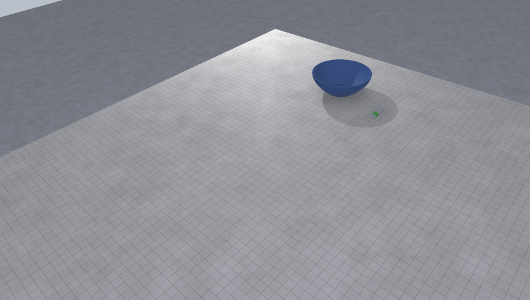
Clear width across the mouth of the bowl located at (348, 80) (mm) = 151 millimetres
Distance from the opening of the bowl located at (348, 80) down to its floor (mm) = 54 millimetres
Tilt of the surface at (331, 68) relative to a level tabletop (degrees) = 57 degrees
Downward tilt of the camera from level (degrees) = 39 degrees
